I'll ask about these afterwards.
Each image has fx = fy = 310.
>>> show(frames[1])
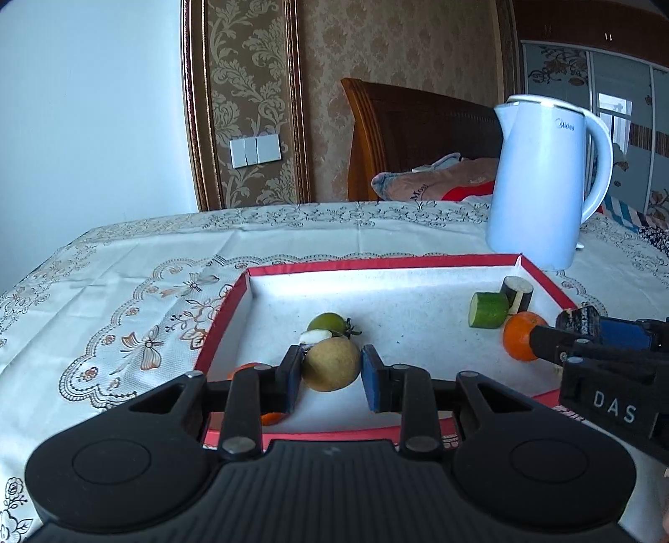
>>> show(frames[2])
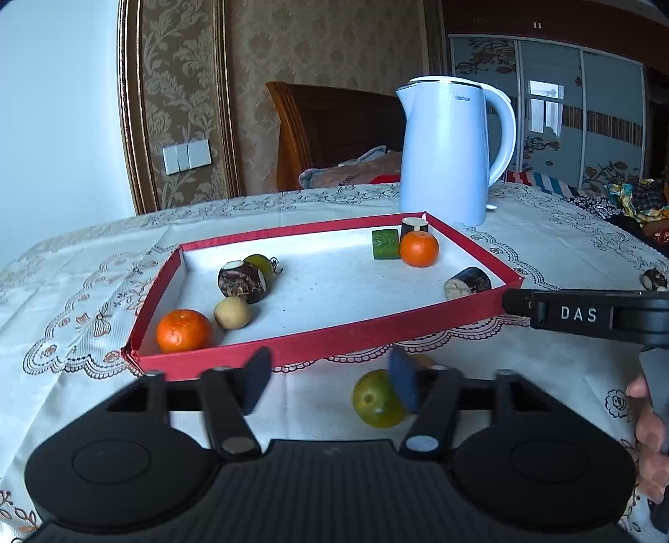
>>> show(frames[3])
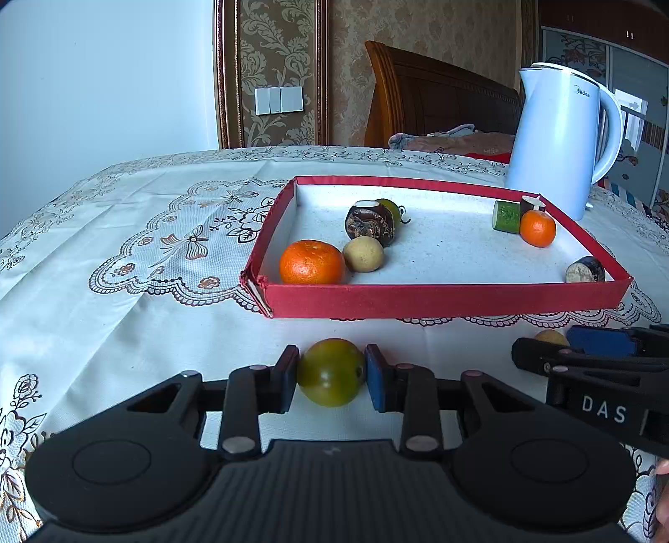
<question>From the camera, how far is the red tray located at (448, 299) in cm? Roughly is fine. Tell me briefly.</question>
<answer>Close to 19 cm.</answer>
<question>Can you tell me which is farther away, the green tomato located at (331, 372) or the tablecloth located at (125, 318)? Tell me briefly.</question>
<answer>The tablecloth is farther.</answer>
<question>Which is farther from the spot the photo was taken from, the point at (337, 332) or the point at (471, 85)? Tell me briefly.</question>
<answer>Looks like the point at (471, 85).</answer>
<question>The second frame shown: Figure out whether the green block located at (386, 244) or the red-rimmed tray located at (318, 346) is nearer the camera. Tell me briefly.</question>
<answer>The red-rimmed tray, it seems.</answer>
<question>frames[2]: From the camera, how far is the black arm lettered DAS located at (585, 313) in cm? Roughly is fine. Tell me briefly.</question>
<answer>I'd say 11 cm.</answer>
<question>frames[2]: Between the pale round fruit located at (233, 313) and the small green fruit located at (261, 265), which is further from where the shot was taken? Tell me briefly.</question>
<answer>The farther one is the small green fruit.</answer>
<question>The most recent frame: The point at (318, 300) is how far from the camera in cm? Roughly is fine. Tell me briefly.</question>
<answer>Roughly 19 cm.</answer>
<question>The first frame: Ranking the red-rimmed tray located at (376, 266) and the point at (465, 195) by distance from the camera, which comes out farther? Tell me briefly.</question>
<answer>The point at (465, 195) sits farther back.</answer>
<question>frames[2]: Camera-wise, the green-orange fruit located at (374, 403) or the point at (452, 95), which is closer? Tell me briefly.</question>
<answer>The green-orange fruit located at (374, 403) is the nearer one.</answer>
